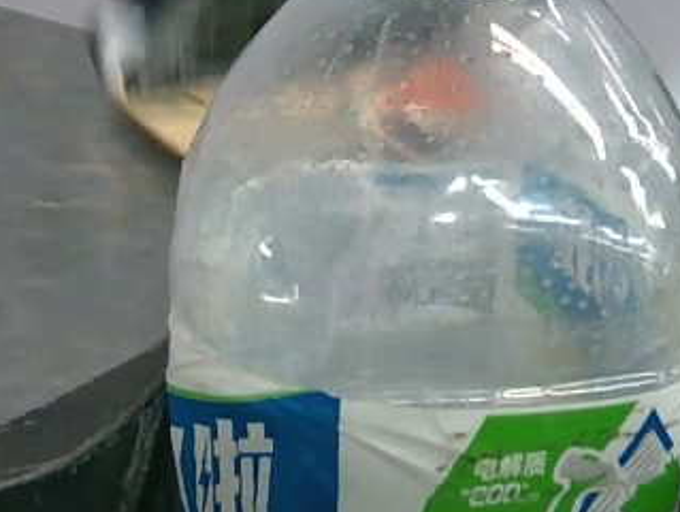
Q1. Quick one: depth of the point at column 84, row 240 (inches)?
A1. 25.3 inches

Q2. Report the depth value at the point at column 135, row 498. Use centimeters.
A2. 9.0 centimeters

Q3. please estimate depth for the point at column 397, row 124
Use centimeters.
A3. 7.7 centimeters

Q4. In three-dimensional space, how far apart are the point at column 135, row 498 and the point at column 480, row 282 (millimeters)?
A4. 43 millimeters

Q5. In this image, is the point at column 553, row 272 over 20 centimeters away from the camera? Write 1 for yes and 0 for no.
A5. 0

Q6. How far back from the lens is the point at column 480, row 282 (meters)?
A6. 0.074 meters

